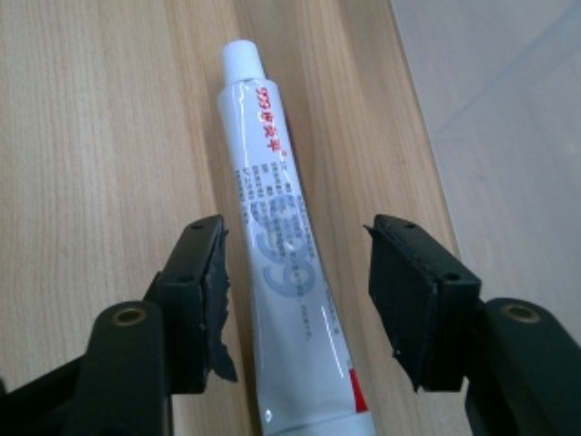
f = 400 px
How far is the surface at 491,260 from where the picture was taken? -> Maybe 148 millimetres.
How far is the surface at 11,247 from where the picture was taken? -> Maybe 126 millimetres.
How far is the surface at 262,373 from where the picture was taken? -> Maybe 117 millimetres.
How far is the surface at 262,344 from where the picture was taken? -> Maybe 117 millimetres.
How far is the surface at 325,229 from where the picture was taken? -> Maybe 142 millimetres.
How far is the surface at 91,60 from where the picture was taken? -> Maybe 145 millimetres.
